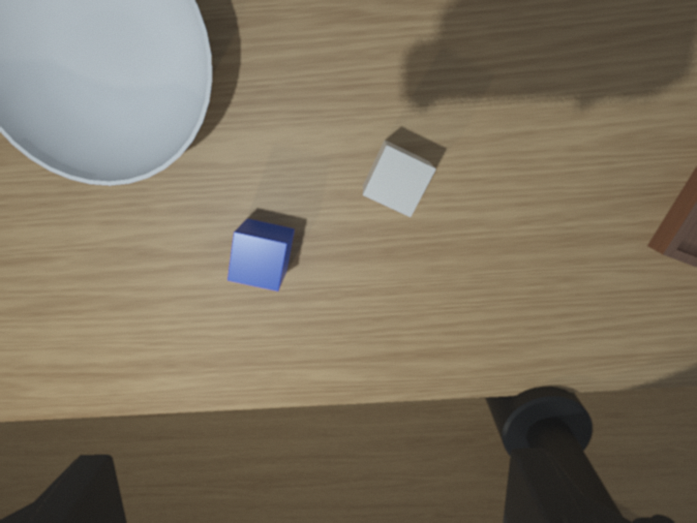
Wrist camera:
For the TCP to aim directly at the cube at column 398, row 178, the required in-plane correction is 4.8 centimeters right and 3.5 centimeters up.
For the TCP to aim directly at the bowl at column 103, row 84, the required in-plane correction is 19.3 centimeters left and 10.5 centimeters up.
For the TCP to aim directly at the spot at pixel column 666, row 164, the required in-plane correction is 27.8 centimeters right and 4.2 centimeters up.
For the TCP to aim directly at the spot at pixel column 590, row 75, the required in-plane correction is 20.3 centimeters right and 11.2 centimeters up.
